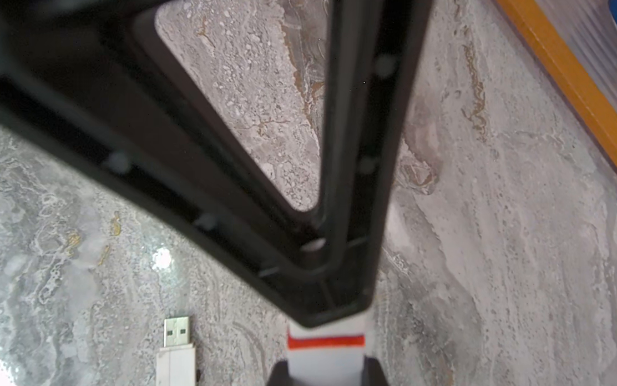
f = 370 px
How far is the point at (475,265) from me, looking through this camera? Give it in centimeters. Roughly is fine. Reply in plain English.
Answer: The camera sees the point at (475,265) at a depth of 24 centimeters.
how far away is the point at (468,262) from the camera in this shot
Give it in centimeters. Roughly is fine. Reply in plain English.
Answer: The camera is separated from the point at (468,262) by 24 centimeters.
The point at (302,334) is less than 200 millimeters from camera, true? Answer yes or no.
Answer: yes
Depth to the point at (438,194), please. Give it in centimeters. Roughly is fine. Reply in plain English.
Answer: The depth of the point at (438,194) is 24 centimeters.
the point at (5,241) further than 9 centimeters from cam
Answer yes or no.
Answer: yes
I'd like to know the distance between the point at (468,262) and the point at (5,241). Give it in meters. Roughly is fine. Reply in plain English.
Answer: Measured in 3D, the distance from the point at (468,262) to the point at (5,241) is 0.25 meters.
